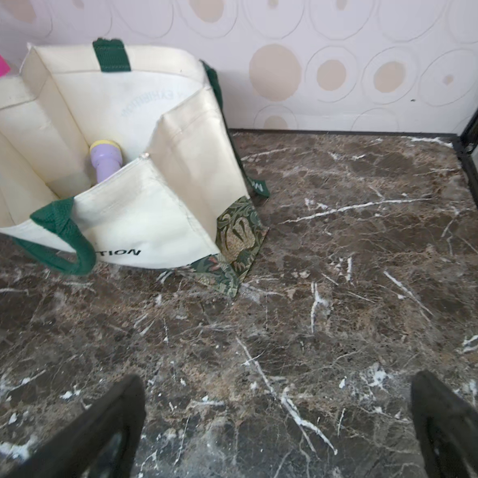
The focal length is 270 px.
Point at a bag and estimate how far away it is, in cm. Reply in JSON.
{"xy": [169, 215], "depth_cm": 27.7}
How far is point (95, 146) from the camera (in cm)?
44.8
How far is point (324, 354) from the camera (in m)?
0.36
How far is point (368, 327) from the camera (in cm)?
38.1
